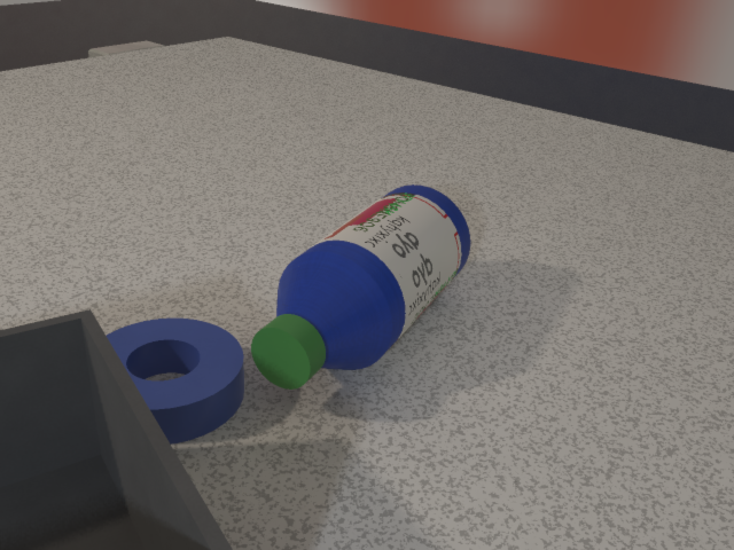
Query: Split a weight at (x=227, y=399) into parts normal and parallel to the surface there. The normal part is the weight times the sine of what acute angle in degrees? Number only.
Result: 0
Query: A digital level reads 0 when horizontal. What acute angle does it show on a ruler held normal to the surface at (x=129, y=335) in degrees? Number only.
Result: 90
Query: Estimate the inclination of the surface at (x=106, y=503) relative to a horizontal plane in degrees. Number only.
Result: 0
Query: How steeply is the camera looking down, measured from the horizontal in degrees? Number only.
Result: 28
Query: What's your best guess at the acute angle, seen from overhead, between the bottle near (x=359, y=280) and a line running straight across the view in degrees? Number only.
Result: 63
